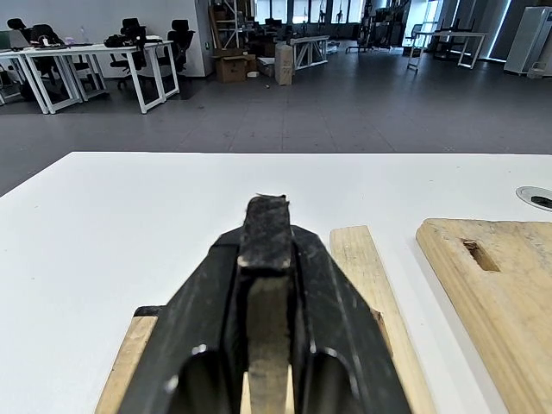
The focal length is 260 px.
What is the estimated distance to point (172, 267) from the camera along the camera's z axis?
22.4 cm

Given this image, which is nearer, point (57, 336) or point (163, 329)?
point (163, 329)

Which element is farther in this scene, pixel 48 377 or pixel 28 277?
pixel 28 277

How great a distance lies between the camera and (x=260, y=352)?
0.227 feet

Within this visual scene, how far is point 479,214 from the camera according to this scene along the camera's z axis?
28.4 centimetres

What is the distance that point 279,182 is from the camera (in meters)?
0.334

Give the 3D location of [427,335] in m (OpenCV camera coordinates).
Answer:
(0.103, 0.078, 0.178)

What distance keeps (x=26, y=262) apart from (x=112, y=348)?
0.136m

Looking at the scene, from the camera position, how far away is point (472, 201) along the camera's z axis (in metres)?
0.304

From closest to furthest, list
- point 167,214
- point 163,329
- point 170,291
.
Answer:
point 163,329 < point 170,291 < point 167,214

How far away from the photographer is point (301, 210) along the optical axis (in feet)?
0.943

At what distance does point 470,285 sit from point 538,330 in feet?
0.134

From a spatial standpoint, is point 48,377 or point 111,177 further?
point 111,177

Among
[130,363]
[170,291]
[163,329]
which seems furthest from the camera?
[170,291]

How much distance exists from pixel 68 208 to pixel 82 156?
0.141 metres

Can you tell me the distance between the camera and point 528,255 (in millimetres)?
201

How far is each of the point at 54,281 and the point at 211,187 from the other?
0.576 feet

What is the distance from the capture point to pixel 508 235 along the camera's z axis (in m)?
0.219

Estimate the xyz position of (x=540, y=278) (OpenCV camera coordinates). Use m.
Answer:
(0.188, 0.041, 0.184)

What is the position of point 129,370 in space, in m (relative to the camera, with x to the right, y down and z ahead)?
(-0.082, 0.084, 0.147)

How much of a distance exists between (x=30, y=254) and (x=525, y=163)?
2.023 feet

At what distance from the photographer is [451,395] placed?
15.0 centimetres

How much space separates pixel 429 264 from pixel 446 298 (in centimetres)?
3.5
